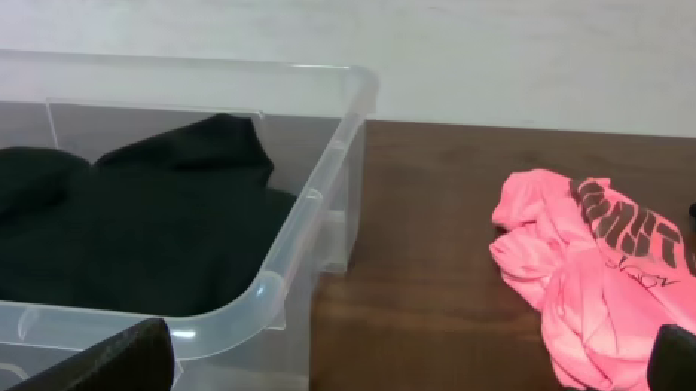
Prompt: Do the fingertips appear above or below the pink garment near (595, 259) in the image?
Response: below

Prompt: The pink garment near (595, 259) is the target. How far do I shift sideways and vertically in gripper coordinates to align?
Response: right: 12.4 centimeters, down: 11.0 centimeters

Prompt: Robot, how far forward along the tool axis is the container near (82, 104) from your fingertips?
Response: 31.7 centimeters

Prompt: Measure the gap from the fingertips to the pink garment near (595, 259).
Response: 26.4 centimeters

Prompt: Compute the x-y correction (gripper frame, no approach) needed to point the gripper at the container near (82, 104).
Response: left: 27.6 centimeters, down: 3.3 centimeters

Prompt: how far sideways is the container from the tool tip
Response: left: 27.6 centimeters

